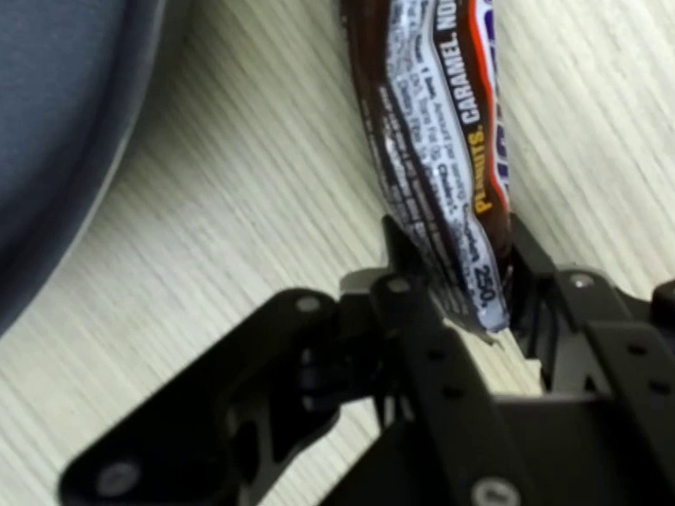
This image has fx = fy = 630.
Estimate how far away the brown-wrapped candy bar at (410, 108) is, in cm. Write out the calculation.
True size ~ 3.0 cm
Opposite edges: (363, 118), (496, 91)
Size in the image = sqrt((496 - 363)**2 + (118 - 91)**2) = 136 px
Depth = focal length * true size / size in the image = 630 * 3.0 / 136 = 13.9 cm
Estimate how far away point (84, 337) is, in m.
0.192
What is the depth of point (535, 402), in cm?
9.3
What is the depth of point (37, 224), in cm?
16.0
